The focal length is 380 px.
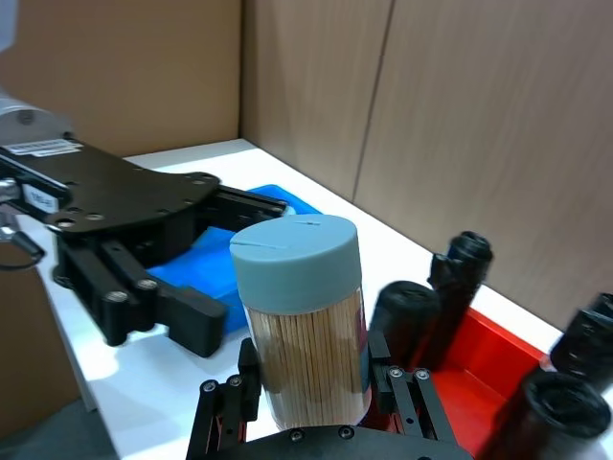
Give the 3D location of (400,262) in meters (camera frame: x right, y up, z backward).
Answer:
(0.149, -0.049, -0.585)

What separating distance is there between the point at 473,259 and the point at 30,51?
71.8 cm

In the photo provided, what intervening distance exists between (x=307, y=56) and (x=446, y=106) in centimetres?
29.9

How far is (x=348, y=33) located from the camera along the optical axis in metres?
0.618

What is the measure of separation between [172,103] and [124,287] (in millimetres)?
758

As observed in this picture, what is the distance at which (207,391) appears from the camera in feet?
0.446

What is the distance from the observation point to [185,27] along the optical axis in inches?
28.64

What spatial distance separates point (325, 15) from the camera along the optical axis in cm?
64.2

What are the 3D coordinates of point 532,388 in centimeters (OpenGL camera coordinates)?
(13.0, -9.1, -21.4)

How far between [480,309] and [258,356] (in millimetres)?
460

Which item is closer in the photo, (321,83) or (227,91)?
(321,83)

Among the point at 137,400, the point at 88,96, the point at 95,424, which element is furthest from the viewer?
the point at 95,424

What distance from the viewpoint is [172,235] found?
6.33 inches

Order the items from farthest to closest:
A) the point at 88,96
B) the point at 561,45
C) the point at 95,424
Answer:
the point at 95,424, the point at 88,96, the point at 561,45

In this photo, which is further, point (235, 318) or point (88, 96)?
point (88, 96)

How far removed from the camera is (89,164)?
0.178 metres

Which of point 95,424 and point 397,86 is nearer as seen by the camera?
point 397,86

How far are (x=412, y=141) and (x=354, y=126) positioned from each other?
12.0 cm

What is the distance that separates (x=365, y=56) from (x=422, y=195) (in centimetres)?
24.5

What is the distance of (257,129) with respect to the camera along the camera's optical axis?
2.913ft

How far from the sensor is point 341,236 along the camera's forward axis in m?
0.129

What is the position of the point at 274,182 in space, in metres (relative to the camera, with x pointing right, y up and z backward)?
(-0.061, 0.097, -0.765)

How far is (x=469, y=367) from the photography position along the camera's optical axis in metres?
0.411
